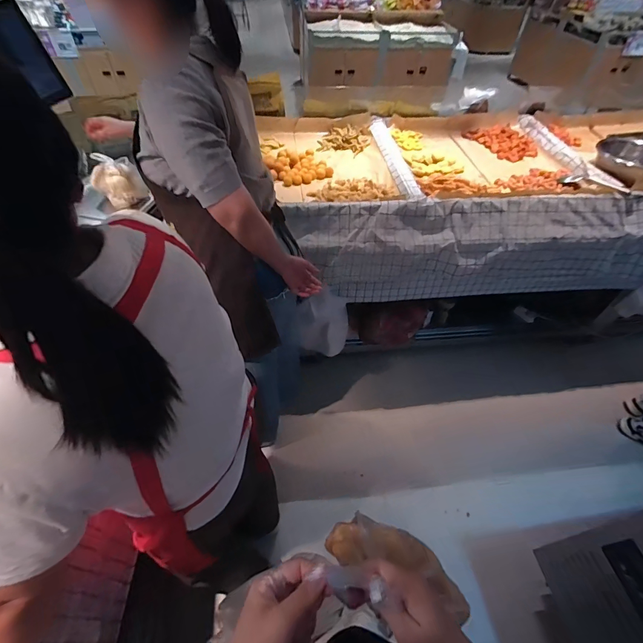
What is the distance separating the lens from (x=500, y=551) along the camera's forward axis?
1.36 metres

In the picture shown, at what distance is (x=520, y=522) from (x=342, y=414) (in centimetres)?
86.8

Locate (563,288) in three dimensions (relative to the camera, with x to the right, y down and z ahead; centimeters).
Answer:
(111.1, -15.2, 161.1)

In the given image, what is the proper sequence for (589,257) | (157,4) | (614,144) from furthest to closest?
(614,144), (589,257), (157,4)

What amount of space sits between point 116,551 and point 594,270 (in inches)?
77.09

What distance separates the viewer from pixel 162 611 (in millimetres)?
1098

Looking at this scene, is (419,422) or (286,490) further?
(419,422)

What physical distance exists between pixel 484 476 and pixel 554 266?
3.231 feet

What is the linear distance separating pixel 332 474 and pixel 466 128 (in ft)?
6.34

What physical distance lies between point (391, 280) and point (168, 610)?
1.36m

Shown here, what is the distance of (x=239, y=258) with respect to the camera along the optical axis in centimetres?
87.8

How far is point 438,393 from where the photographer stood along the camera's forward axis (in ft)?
5.88

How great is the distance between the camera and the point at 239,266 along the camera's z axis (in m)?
0.89

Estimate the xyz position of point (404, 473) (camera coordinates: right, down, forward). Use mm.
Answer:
(382, 700, 1619)

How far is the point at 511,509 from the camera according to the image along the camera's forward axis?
60.05 inches

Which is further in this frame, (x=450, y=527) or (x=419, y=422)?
(x=419, y=422)

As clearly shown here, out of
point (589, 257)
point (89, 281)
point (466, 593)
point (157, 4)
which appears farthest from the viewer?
point (589, 257)

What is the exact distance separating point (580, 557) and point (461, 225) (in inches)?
43.24

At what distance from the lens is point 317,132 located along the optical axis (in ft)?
5.86

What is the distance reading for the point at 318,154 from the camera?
160.4 cm

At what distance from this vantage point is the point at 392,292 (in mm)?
1478

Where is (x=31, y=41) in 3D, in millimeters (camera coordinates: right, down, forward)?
(-777, -750, 939)

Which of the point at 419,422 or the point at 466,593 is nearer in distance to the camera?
the point at 466,593
